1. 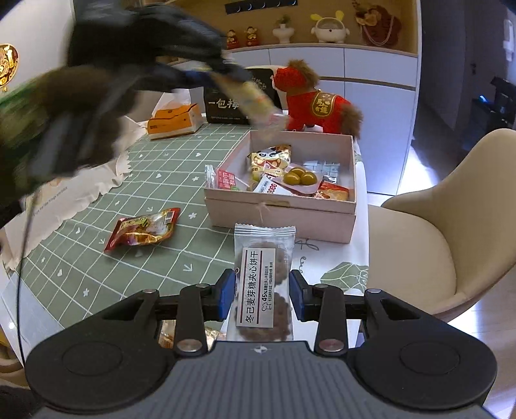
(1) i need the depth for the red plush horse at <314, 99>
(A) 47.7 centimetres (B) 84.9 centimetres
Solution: A
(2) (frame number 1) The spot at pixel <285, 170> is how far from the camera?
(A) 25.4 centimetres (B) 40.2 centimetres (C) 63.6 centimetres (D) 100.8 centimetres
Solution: B
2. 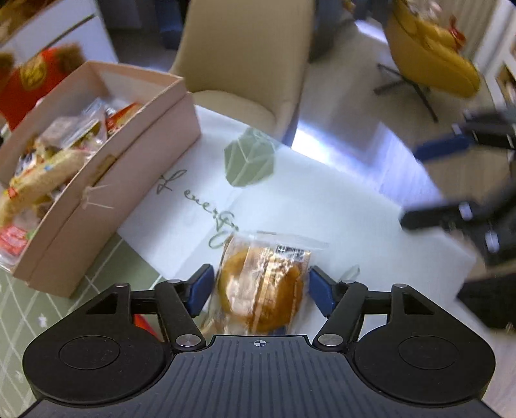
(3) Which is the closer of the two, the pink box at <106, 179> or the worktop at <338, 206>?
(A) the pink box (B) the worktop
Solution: A
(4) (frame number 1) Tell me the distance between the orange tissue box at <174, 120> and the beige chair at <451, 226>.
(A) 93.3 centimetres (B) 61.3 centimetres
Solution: A
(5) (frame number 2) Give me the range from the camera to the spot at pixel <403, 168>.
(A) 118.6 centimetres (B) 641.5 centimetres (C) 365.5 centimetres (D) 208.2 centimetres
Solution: A
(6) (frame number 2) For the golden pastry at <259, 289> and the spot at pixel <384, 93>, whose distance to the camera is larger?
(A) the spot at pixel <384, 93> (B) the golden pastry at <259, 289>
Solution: A
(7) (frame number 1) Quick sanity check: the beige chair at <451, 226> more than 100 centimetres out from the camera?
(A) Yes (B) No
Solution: B
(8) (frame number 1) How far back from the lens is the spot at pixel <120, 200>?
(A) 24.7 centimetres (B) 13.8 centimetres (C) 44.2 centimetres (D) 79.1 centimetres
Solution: C
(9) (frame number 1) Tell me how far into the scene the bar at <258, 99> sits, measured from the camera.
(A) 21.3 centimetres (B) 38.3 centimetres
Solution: A
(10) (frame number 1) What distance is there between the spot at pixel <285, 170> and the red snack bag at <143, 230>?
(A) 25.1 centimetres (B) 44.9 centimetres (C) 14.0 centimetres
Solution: A
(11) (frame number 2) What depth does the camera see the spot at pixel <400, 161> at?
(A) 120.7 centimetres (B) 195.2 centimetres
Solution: A
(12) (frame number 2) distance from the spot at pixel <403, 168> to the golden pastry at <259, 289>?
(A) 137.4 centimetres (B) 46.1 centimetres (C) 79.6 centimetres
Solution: A
